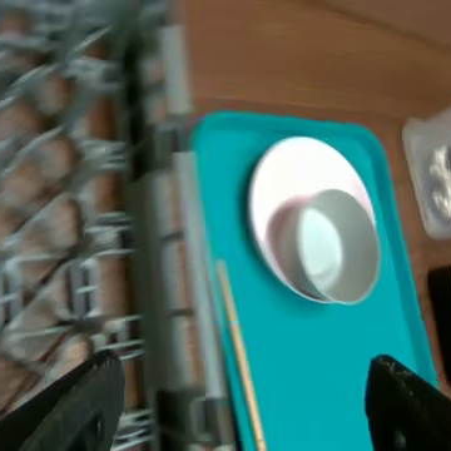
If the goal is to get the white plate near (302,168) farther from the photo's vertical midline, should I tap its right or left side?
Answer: left
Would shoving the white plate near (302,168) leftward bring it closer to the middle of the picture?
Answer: yes
